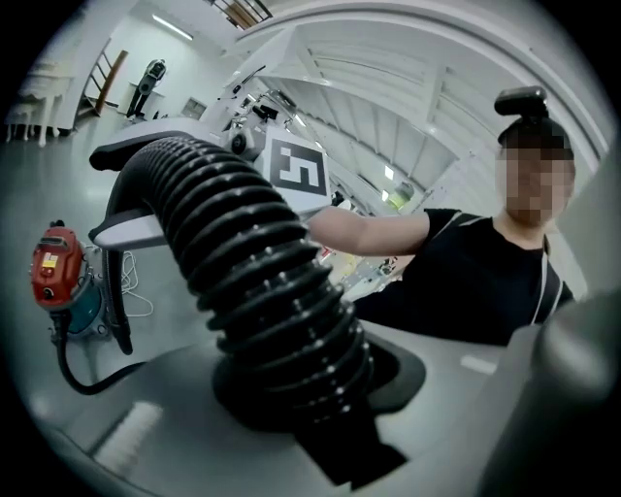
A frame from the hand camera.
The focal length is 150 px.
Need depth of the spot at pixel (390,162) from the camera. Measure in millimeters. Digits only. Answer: 1032
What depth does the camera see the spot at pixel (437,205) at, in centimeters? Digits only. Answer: 45.9
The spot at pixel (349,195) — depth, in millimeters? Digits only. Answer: 1202
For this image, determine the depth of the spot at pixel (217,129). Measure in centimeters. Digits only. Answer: 119.0
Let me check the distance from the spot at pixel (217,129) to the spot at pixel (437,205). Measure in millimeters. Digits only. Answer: 2083
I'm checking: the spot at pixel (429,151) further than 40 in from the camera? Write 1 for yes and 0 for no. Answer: 0
